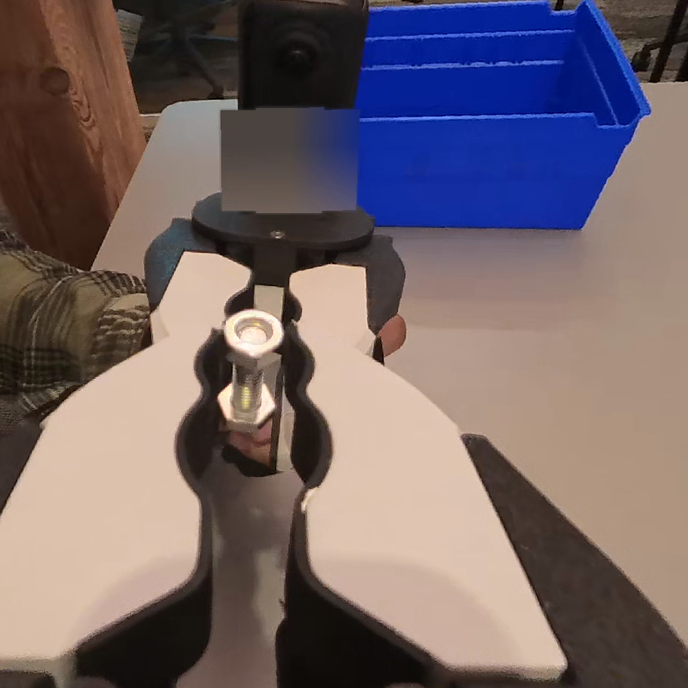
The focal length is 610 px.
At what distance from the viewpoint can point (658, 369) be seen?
16.84 inches

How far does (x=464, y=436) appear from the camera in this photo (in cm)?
9.8

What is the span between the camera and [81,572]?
0.066 metres

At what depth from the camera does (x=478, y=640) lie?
6.6cm

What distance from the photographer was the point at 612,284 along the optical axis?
1.593ft

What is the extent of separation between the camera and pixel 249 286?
0.671 feet
